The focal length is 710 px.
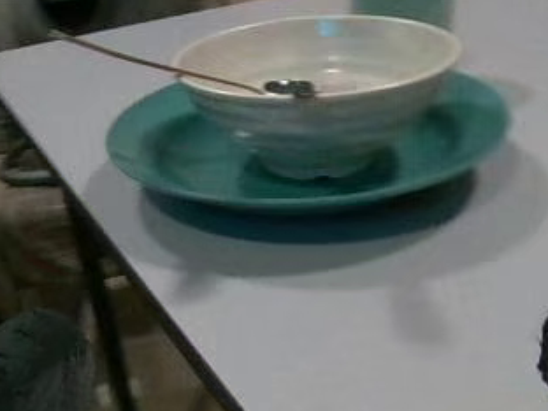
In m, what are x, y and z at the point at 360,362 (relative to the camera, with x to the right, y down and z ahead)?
(0.034, 0.061, 0.274)

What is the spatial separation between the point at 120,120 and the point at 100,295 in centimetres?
44.8

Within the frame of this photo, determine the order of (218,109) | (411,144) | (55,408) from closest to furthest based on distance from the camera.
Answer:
(55,408), (218,109), (411,144)

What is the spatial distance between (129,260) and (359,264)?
0.115 m

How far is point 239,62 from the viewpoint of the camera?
439 mm

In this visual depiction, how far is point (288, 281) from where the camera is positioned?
0.327 meters

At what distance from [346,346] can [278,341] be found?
28mm

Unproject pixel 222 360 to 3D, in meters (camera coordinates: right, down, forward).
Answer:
(-0.021, 0.062, 0.282)

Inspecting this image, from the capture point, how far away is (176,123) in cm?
45.8

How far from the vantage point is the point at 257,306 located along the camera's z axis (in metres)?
0.313

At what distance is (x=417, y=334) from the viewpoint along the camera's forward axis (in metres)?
0.287

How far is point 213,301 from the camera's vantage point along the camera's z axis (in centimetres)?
32.0

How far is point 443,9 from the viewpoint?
508 mm

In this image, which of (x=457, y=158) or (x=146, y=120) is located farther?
(x=146, y=120)

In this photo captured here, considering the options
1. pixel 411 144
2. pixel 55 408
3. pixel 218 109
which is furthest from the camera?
pixel 411 144

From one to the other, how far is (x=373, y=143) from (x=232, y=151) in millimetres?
110

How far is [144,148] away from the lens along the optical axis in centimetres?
42.6

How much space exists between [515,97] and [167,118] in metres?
0.243

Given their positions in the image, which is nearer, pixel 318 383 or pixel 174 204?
pixel 318 383

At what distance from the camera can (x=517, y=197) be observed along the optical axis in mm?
379

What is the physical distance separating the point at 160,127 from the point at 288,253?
0.148 metres

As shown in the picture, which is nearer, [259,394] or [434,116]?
[259,394]

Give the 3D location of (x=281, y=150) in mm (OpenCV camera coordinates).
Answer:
(4, -27, 358)
